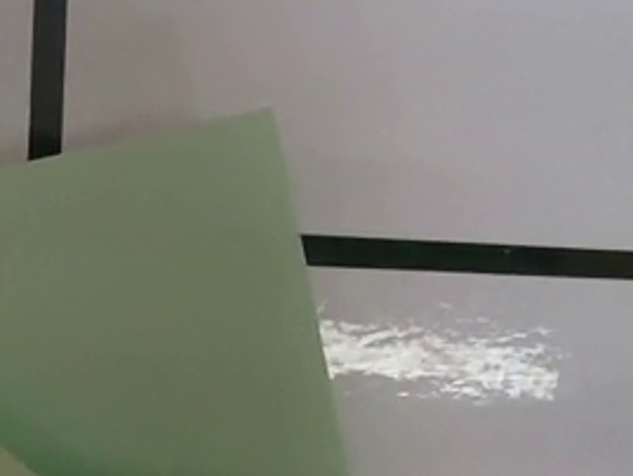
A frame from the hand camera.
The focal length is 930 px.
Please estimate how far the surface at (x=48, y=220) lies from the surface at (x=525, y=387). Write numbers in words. seven centimetres
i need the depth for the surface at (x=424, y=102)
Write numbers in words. twelve centimetres
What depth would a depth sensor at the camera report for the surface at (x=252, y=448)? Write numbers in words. twelve centimetres
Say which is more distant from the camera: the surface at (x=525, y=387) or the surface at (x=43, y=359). the surface at (x=525, y=387)
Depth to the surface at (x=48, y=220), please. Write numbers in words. eleven centimetres
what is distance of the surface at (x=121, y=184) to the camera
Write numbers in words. eleven centimetres
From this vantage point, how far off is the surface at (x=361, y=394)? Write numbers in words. twelve centimetres
